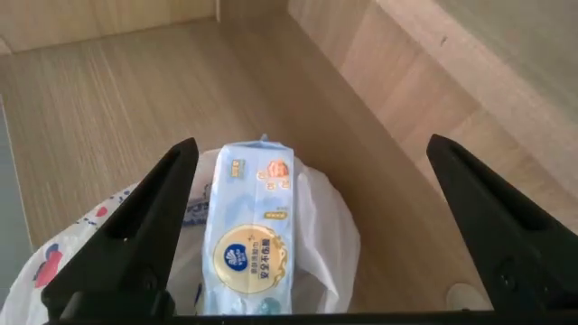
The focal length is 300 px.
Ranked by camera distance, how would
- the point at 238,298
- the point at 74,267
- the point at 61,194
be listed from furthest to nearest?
the point at 61,194
the point at 238,298
the point at 74,267

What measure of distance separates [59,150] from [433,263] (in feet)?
1.566

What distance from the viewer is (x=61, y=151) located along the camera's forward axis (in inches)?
13.85

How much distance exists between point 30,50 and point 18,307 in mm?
399

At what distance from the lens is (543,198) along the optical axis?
0.285 meters

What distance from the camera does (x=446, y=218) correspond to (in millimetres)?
398

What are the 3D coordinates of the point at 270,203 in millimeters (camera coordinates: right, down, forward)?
(-13, 36, 254)

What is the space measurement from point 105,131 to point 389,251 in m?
0.388

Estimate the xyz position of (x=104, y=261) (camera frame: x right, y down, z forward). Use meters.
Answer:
(-0.040, 0.022, 0.065)

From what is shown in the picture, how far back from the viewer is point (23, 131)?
1.173ft

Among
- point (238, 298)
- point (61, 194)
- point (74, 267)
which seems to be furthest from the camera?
point (61, 194)

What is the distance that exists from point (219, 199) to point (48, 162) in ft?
0.795

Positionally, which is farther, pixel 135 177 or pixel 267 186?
pixel 135 177

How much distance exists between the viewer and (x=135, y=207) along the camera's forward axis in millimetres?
82

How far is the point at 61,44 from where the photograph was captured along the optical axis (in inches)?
17.40

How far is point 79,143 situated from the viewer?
0.361 metres

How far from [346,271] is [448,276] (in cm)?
20.0

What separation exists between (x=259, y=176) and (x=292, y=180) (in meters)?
0.030

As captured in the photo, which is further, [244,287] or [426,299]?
[426,299]

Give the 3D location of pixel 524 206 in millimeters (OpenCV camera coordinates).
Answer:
(63, 12, 77)

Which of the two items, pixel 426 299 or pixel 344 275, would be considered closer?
pixel 344 275

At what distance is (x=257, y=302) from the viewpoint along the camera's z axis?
0.698ft

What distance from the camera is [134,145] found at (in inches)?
14.60
